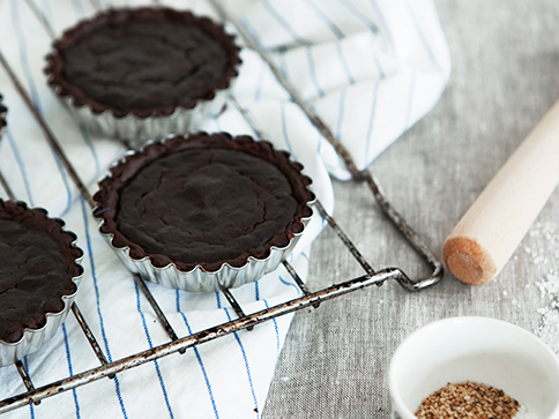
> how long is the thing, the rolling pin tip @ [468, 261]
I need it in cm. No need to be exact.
It's 3cm long.
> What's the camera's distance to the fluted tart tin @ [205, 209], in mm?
It's 534mm away.
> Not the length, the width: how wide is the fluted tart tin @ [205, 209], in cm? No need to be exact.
Best guess: 11cm.
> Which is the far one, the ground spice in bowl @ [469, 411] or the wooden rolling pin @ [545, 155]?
the wooden rolling pin
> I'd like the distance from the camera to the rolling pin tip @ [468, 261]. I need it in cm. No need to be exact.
That's 53cm.
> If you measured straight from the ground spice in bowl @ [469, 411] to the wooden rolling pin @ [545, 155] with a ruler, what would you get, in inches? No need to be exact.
Roughly 7in in a straight line.
